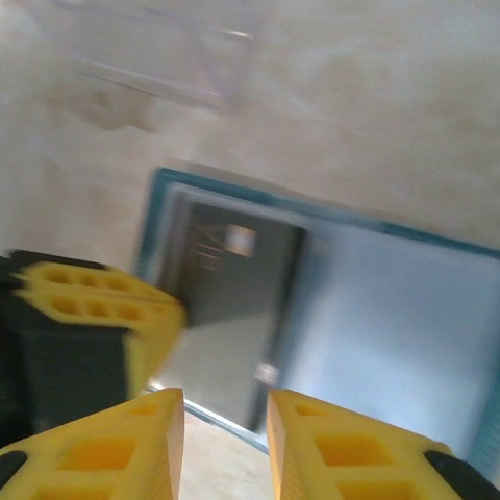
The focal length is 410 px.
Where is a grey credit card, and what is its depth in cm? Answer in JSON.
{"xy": [229, 265], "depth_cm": 16.8}
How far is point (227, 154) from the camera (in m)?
0.182
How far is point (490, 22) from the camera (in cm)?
13.9
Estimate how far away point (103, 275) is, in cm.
16.8
